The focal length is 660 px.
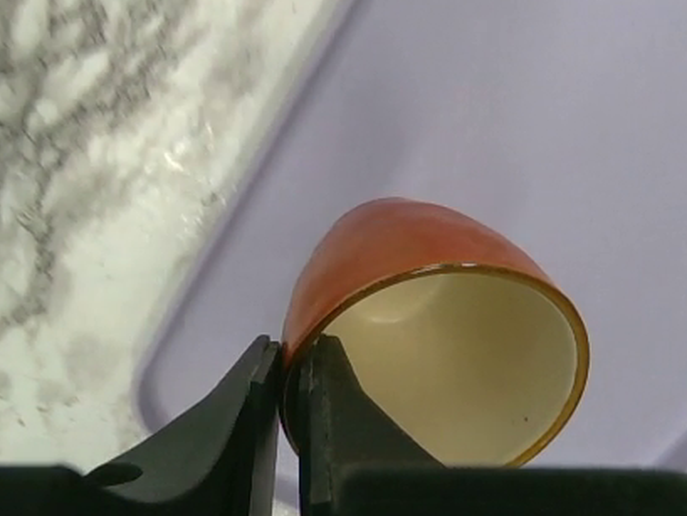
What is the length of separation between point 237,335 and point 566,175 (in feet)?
0.447

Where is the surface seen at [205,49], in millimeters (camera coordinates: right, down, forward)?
(-46, -69, 217)

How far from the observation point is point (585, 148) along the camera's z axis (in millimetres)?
231

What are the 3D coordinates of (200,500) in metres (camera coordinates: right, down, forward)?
(-0.013, 0.023, 0.061)

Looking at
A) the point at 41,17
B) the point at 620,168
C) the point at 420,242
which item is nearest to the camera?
the point at 420,242

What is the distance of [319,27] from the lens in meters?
0.215

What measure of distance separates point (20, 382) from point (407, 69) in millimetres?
199

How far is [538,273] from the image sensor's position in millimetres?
134

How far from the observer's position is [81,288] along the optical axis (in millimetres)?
252

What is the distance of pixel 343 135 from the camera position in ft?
0.743

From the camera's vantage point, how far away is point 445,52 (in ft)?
0.711

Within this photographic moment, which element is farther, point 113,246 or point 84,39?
point 113,246

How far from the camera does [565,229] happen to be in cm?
24.3

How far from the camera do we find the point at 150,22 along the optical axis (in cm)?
21.4

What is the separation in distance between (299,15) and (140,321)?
131 mm

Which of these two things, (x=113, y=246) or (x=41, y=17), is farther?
(x=113, y=246)

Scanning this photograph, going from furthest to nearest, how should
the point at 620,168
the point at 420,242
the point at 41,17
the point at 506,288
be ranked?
1. the point at 620,168
2. the point at 41,17
3. the point at 506,288
4. the point at 420,242

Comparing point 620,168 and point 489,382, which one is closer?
point 489,382

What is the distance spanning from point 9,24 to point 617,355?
25.3 cm

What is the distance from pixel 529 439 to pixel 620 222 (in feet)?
0.401

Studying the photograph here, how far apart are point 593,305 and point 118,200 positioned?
0.602 ft

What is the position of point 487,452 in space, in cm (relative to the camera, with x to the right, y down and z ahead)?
(3.4, 4.6, 15.4)

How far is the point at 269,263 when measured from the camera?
24.5 centimetres
